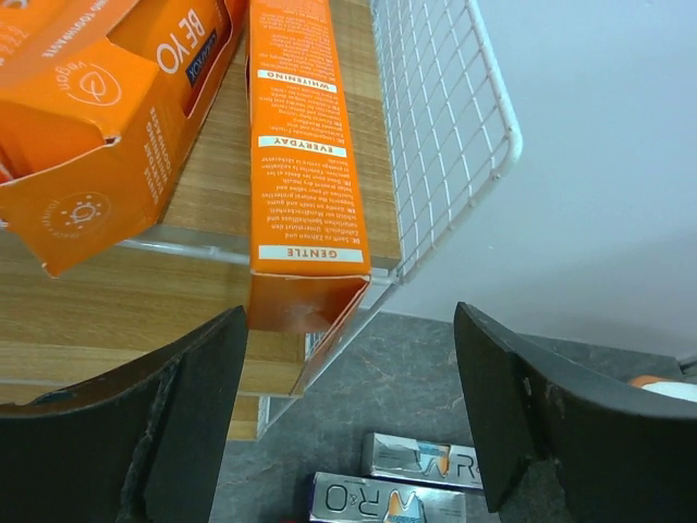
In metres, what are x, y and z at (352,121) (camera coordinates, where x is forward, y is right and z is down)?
(0.200, -0.001, -0.066)

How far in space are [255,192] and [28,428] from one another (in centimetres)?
7.7

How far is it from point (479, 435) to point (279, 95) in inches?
4.73

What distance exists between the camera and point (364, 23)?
248 millimetres

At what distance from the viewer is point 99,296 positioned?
27.9 cm

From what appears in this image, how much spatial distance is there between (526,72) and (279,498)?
0.485 m

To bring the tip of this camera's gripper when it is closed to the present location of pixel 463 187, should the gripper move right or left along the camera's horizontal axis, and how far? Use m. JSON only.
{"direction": "right", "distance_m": 0.037}

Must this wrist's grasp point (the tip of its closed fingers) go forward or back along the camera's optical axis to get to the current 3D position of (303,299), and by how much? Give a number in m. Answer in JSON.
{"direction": "back", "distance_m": 0.031}

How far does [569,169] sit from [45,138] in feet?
1.323

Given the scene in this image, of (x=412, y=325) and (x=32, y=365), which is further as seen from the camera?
(x=412, y=325)

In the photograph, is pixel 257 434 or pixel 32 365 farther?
pixel 257 434

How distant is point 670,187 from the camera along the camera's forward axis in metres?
0.412

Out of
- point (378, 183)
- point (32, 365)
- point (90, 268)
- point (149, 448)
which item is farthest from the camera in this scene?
point (90, 268)

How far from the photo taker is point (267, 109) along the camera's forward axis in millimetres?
132

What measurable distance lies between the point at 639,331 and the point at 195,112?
793 millimetres

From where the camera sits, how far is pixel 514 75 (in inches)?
12.27

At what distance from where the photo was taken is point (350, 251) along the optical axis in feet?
0.381

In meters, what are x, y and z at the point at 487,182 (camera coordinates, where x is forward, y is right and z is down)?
(0.123, 0.038, -0.023)

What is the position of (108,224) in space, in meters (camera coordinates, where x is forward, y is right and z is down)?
(0.121, -0.071, -0.011)

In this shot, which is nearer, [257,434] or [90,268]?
[90,268]

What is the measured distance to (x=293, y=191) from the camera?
120mm

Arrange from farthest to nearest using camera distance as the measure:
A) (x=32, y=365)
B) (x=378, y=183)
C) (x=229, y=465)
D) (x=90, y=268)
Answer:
1. (x=229, y=465)
2. (x=90, y=268)
3. (x=32, y=365)
4. (x=378, y=183)

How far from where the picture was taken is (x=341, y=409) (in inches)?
21.63

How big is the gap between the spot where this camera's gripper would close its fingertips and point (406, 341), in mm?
498

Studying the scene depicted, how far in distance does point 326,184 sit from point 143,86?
0.056m

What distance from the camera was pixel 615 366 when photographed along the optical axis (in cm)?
74.9

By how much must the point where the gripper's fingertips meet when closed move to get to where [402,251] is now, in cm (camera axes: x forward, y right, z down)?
(2.4, 2.1, -2.3)
